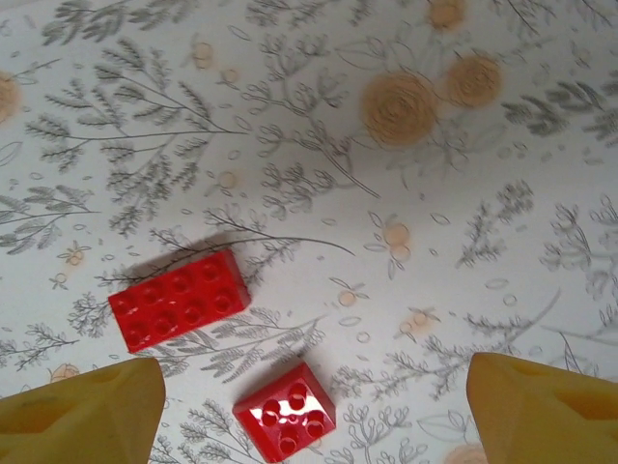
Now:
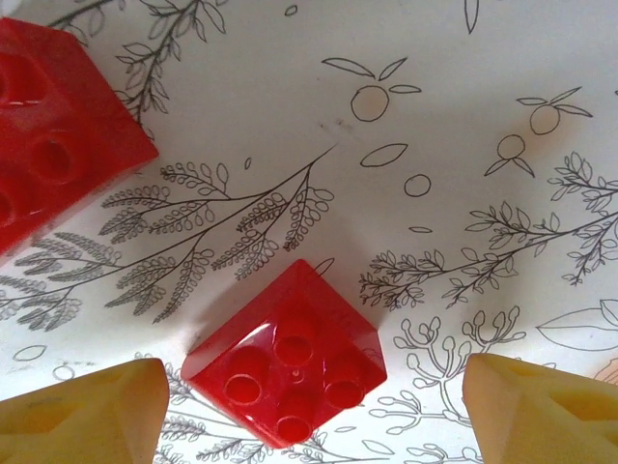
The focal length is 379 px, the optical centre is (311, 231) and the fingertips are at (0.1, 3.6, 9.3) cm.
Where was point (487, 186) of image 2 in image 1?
[394, 343]
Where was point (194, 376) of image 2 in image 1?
[241, 412]
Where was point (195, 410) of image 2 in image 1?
[227, 441]
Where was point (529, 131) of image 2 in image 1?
[413, 322]
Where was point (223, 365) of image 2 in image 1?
[260, 407]
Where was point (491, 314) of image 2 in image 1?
[393, 409]
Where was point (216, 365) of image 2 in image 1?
[256, 407]
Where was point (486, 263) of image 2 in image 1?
[392, 381]
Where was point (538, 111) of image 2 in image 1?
[417, 314]
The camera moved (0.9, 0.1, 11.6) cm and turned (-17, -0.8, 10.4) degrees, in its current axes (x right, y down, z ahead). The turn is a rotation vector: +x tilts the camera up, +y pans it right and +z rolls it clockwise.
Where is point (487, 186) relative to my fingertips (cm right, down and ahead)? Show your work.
Match in image 1: (394, 343)
Lens distortion: small
With the camera's turn undone = (394, 343) rotated by (17, 0.8, -10.4) degrees = (405, 212)
Disparity in x = 405 - 487 = -82 px
Pixels from centre = 405 - 311 = 94 px
Depth = (focal length * move right - pixels from centre * move ahead) / disparity = (379 * 0.9 - 94 * 11.6) / (-82) = (341.1 - 1090.4) / (-82) = -749.3 / (-82) = 9.1 cm
Right of the camera = (x - centre x) * depth / focal length = (487 - 311) * 9.1 / 379 = 4.2 cm
Down from the camera = (y - centre y) * depth / focal length = (186 - 231) * 9.1 / 379 = -1.1 cm
From the fingertips = (right, down, depth) - fingertips = (4.2, -1.1, 9.1) - (0.1, 3.6, 9.3) = (4.1, -4.7, -0.2) cm
If I closed now, would that point be between the fingertips? no
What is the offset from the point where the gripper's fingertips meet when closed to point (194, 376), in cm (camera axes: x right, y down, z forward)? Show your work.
Match in image 1: (241, 412)
Lens distortion: small
With the camera's turn undone = (241, 412) rotated by (17, 0.8, -10.4) degrees = (274, 296)
Disparity in x = 274 - 194 = 80 px
Pixels from centre = 274 - 311 = -37 px
Depth = (focal length * move right - pixels from centre * move ahead) / disparity = (379 * 0.9 - (-37) * 11.6) / 80 = (341.1 - (-429.2)) / 80 = 770.3 / 80 = 9.6 cm
Right of the camera = (x - centre x) * depth / focal length = (194 - 311) * 9.6 / 379 = -3.0 cm
Down from the camera = (y - centre y) * depth / focal length = (376 - 231) * 9.6 / 379 = 3.7 cm
From the fingertips = (right, down, depth) - fingertips = (-3.0, 3.7, 9.6) - (0.1, 3.6, 9.3) = (-3.1, 0.1, 0.3) cm
If I closed now, would that point be between the fingertips? maybe
